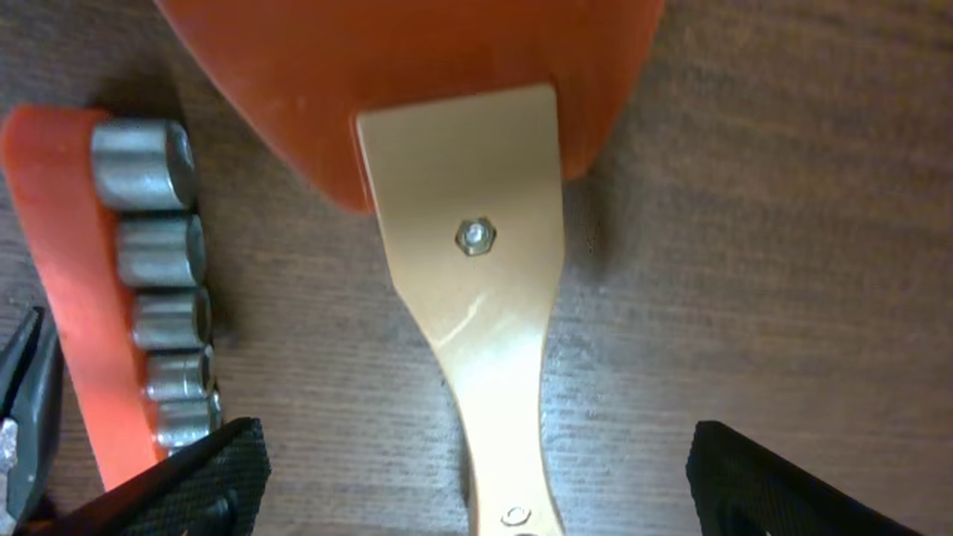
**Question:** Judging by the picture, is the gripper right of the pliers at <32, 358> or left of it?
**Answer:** Right.

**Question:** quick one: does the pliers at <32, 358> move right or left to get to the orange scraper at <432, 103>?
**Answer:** Right.

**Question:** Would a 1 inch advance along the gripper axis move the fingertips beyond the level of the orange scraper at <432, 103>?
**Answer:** Yes.

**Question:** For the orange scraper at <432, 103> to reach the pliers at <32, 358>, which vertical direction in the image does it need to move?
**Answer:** Down.

